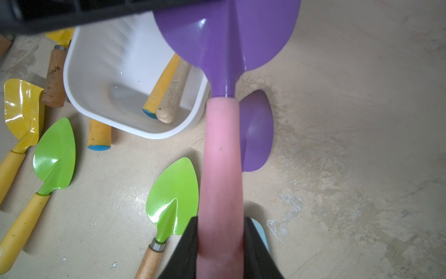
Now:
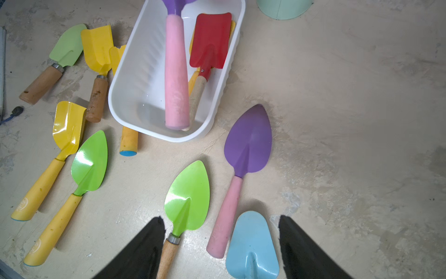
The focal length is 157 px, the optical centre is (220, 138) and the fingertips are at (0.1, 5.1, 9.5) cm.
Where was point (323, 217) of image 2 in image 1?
[327, 222]
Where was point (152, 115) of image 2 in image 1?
[129, 100]
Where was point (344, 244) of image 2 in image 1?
[347, 251]
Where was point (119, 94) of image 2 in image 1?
[80, 74]
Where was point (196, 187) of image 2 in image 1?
[183, 188]
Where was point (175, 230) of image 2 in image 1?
[159, 236]
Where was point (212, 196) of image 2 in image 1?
[201, 198]
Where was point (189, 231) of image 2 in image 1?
[175, 236]
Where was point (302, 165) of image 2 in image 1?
[306, 164]
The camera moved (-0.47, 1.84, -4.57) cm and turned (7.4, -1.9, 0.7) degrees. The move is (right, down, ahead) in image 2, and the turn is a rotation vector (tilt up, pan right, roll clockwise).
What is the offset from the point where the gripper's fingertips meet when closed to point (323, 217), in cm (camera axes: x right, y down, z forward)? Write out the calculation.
Match in image 1: (327, 222)
Lens distortion: small
With the camera's turn undone = (327, 222) rotated by (-7.4, 1.9, -0.7) degrees = (346, 251)
Parallax in y = 251 - 217 = 34 px
Pixels from centre = 251 - 138 = 113 px
Depth = (focal length × move down - pixels from centre × move ahead) / parallax = (157 × 1.84 - 113 × (-4.57)) / 34 = (288.88 - (-516.41)) / 34 = 805.29 / 34 = 23.7 cm
Right of the camera ≈ 15.7 cm
Down from the camera ≈ 11.2 cm
From the fingertips = (right, down, depth) - fingertips = (15.7, 11.2, 23.7) - (0.1, 5.1, 9.5) = (15.6, 6.1, 14.2) cm
Between the fingers? no
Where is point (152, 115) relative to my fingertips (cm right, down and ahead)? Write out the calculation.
Match in image 1: (129, 100)
Lens distortion: small
With the camera's turn undone = (129, 100) rotated by (-7.4, 1.9, -0.7) degrees = (137, 122)
Parallax in x = 137 - 152 = -15 px
Pixels from centre = 137 - 220 = -83 px
Depth = (focal length × move right - pixels from centre × move ahead) / parallax = (157 × (-0.47) - (-83) × (-4.57)) / (-15) = (-73.79 - 379.31) / (-15) = -453.1 / (-15) = 30.2 cm
Right of the camera ≈ -13.0 cm
Down from the camera ≈ -4.0 cm
From the fingertips = (right, down, depth) - fingertips = (-13.0, -4.0, 30.2) - (0.1, 5.1, 9.5) = (-13.1, -9.1, 20.7) cm
Between the fingers? no
